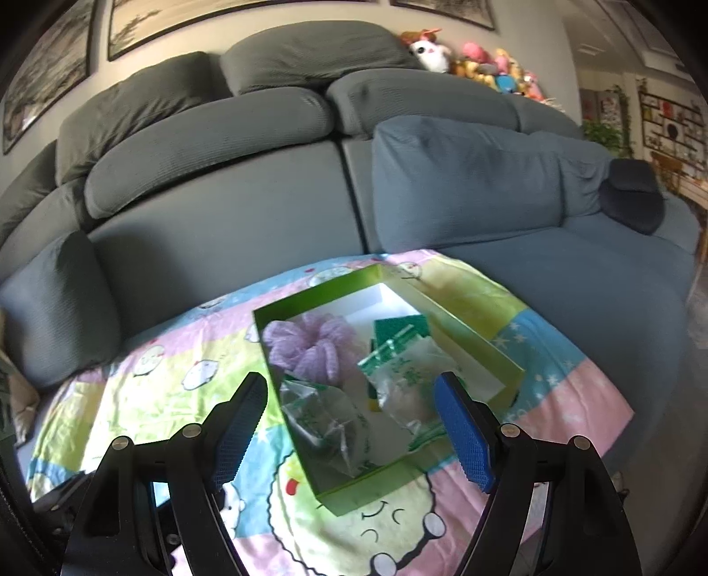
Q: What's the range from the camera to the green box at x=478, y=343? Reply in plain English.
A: Looking through the camera, the green box at x=478, y=343 is about 25.2 cm away.
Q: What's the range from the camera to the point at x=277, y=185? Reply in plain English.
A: Looking through the camera, the point at x=277, y=185 is about 62.7 cm away.
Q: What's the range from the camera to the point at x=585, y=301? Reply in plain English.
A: Looking through the camera, the point at x=585, y=301 is about 37.2 cm away.
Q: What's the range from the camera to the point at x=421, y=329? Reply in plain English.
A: Looking through the camera, the point at x=421, y=329 is about 28.9 cm away.
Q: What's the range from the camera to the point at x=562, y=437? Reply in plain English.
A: Looking through the camera, the point at x=562, y=437 is about 20.9 cm away.
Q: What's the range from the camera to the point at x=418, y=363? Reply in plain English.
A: Looking through the camera, the point at x=418, y=363 is about 20.0 cm away.
